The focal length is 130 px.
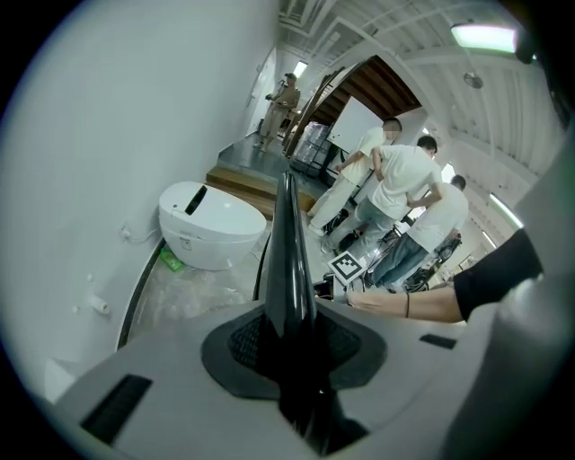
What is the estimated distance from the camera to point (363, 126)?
1796 mm

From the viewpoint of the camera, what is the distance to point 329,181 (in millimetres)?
2833

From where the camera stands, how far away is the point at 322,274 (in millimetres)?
1436

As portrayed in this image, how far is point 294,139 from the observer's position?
307.1cm

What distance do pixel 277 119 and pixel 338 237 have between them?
2.787m

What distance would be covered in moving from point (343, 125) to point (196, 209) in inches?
96.55

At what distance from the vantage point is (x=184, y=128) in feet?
2.216

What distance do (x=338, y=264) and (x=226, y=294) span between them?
0.917 metres

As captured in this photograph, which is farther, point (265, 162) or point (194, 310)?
point (265, 162)

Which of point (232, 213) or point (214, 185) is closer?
point (232, 213)

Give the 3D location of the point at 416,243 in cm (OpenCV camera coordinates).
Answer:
(131.1, 13.4, 112.1)

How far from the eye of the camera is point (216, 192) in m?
0.843

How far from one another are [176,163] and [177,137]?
0.196 m

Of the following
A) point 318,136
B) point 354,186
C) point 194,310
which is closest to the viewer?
point 194,310

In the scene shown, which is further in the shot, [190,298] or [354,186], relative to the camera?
[354,186]

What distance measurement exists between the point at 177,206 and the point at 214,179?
115.4 cm

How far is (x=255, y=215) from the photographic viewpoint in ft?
3.027

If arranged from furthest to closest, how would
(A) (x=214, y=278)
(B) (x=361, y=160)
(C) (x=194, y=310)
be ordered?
(B) (x=361, y=160), (A) (x=214, y=278), (C) (x=194, y=310)

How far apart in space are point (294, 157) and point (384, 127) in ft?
6.614

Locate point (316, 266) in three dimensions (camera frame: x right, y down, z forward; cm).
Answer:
(28.8, 39.7, 148.4)

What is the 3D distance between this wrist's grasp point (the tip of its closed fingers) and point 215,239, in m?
0.721

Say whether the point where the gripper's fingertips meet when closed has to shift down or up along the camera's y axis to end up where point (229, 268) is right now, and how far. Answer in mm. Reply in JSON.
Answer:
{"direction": "down", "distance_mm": 251}

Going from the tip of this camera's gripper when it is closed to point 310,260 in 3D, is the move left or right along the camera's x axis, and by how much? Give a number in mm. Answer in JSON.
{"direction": "right", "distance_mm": 211}

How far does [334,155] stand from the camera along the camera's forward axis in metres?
2.702

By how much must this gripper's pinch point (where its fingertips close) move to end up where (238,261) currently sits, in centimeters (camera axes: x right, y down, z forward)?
(-43.1, 19.5, 93.0)

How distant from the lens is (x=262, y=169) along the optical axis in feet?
6.801

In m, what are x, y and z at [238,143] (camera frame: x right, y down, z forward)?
(-1.165, -1.954, 2.597)
